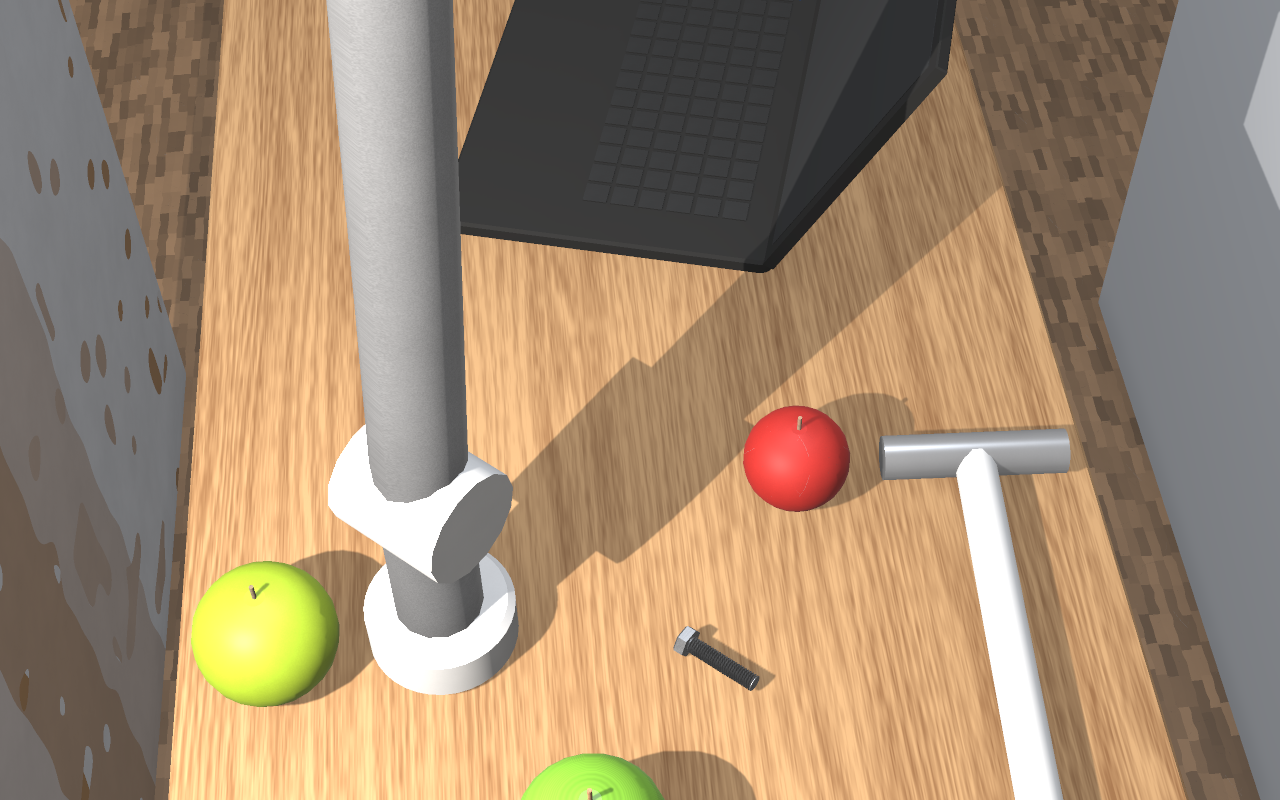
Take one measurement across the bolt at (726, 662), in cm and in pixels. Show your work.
Real span ≈ 5.1 cm
Endpoints: (677, 636), (758, 679)
Span in pixels = sqrt((758 - 677)^2 + (679 - 636)^2) = 92 px
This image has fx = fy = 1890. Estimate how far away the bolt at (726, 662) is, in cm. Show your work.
Depth = focal length * real span / span in pixels = 1890 * 5.1 / 92 = 104.8 cm
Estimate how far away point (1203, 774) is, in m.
1.762
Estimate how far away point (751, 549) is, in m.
1.108
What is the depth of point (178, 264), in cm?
218.3
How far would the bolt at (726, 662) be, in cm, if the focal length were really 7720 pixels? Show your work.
Depth = focal length * real span / span in pixels = 7720 * 5.1 / 92 = 428.0 cm
